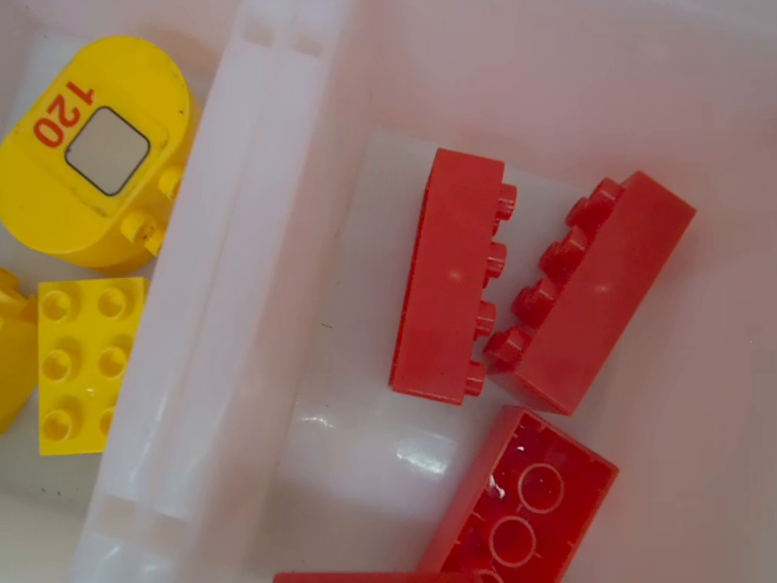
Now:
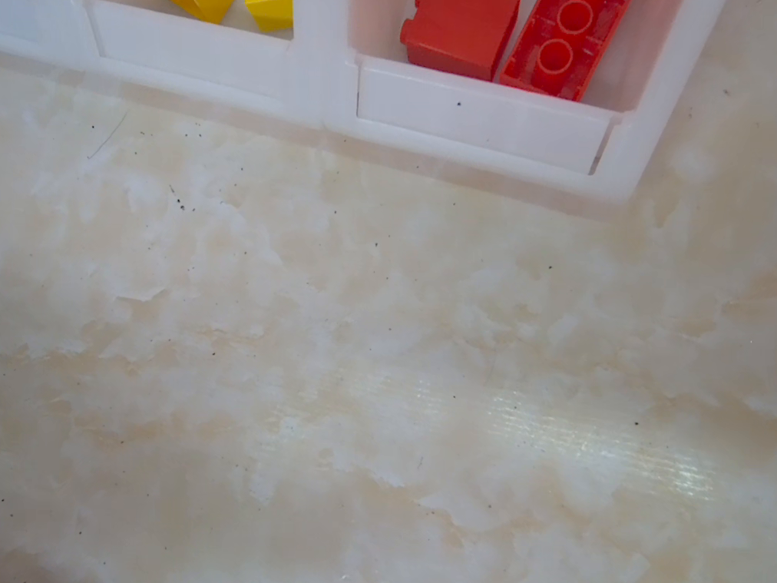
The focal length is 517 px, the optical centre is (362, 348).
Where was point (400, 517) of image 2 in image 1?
out of view
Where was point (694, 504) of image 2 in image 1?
out of view
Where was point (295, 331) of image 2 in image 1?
out of view
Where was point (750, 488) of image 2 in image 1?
out of view
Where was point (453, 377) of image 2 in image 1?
out of view
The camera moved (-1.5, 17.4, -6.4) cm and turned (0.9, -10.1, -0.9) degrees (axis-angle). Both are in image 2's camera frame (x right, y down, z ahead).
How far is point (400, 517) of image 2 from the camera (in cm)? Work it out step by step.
Same point in image 1: out of view, so can't triangulate
Estimated depth ≈ 21.9 cm
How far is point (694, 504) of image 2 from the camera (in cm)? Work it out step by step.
Same point in image 1: out of view, so can't triangulate
Estimated depth ≈ 19.8 cm
